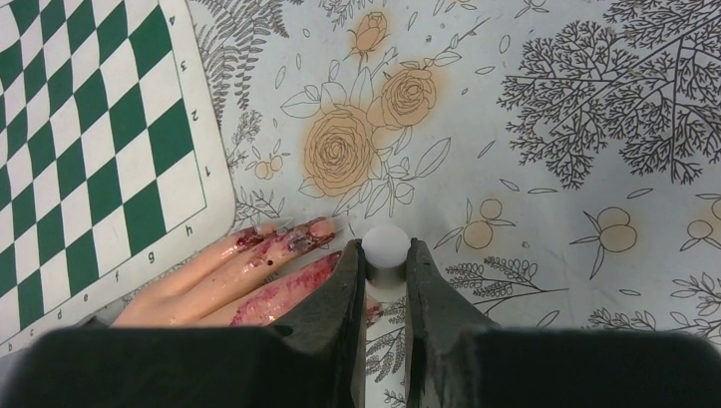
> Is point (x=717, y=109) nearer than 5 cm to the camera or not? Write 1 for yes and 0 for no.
0
